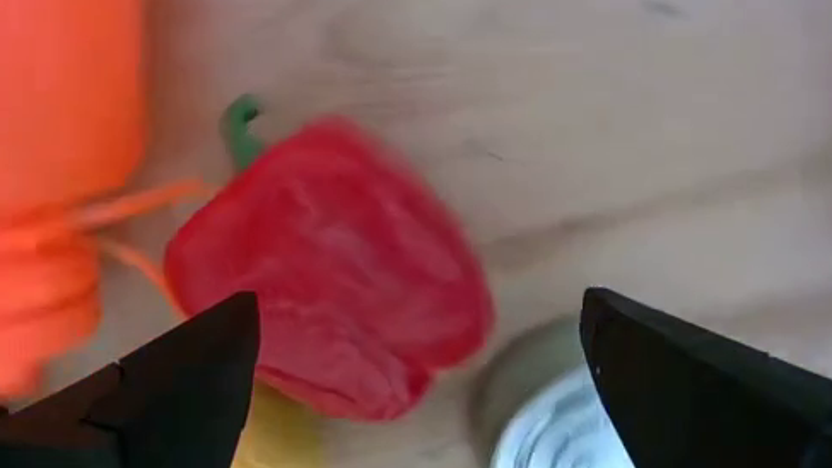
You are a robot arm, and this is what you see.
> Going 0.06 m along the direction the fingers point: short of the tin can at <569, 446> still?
No.
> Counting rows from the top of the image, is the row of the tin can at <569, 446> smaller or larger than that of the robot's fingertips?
Larger.
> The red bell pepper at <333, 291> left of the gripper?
Yes.
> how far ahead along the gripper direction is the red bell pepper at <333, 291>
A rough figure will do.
1 in.
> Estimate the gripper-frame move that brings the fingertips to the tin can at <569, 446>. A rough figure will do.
2 in to the right; 3 in down; 2 in forward.
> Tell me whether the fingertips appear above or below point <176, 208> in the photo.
Below.
